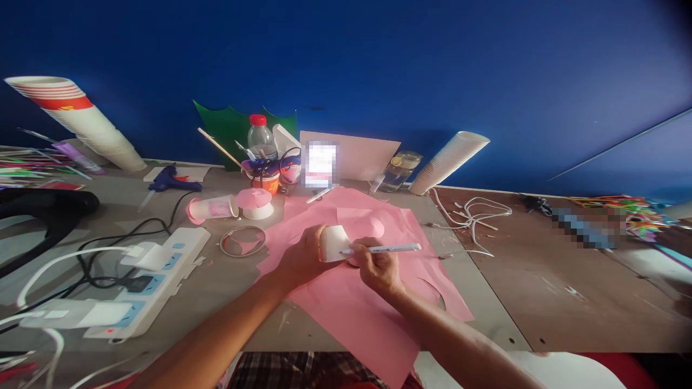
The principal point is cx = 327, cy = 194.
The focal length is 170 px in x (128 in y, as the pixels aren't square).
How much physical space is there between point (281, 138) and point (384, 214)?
36.9 cm

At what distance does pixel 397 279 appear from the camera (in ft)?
0.83

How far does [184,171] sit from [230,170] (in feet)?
0.38

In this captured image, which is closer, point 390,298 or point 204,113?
point 390,298

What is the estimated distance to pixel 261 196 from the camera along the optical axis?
0.36m

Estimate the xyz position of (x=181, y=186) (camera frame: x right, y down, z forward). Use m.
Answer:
(-0.372, -0.026, 0.440)

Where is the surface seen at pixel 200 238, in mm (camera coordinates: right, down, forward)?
(-239, 112, 327)

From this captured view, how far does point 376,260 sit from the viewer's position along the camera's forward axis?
9.63 inches

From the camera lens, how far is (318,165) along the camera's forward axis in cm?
46.9

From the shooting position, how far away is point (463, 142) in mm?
384

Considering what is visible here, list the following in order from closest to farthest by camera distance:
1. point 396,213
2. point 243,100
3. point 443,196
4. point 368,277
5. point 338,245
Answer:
point 368,277, point 338,245, point 243,100, point 396,213, point 443,196

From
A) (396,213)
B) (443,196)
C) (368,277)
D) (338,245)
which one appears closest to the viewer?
(368,277)

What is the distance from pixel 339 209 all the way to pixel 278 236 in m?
0.17

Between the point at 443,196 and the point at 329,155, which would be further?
the point at 443,196

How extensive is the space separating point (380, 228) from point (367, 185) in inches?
8.21

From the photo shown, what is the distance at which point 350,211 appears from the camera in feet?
1.47

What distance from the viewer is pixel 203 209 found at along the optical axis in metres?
0.35

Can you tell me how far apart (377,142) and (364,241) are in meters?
0.41

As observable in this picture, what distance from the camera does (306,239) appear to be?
0.30 metres

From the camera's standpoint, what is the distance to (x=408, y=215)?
0.46 m

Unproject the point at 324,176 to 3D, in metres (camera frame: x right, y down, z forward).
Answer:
(-0.005, -0.067, 0.480)

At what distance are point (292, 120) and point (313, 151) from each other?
108 millimetres

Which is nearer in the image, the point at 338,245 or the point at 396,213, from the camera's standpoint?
the point at 338,245
